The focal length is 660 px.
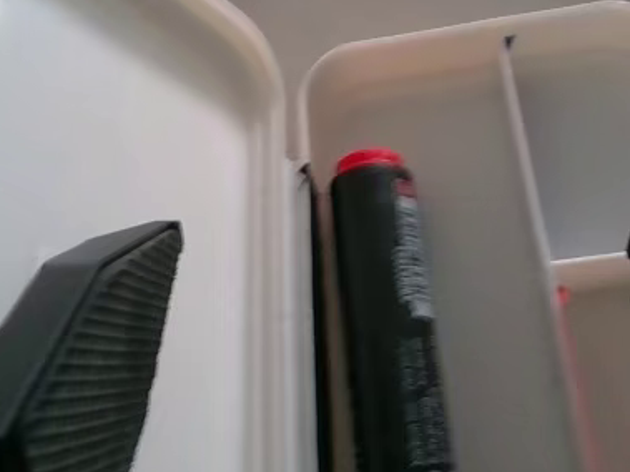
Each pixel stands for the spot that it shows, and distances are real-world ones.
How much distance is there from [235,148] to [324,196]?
26mm

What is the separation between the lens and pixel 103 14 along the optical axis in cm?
14.9

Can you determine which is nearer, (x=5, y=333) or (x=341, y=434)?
(x=5, y=333)

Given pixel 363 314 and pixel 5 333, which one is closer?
pixel 5 333

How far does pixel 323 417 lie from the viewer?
14.9 cm

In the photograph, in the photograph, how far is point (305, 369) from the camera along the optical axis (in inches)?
5.93

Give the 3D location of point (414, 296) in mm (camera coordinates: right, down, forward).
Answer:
(22, 13, 144)

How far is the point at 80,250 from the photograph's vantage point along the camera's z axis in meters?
0.087

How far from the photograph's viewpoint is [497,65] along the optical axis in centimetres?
17.1

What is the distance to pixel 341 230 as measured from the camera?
0.154 metres

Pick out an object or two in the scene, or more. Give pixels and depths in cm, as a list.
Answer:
- red marker (388, 353): 13.8 cm

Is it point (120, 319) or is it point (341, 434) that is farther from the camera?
point (341, 434)

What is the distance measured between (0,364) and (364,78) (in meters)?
0.135

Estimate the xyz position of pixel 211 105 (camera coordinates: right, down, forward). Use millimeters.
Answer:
(-26, -33, 167)

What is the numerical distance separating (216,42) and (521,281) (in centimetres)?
9.9

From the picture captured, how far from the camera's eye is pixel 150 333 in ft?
0.293

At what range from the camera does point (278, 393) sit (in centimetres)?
14.5
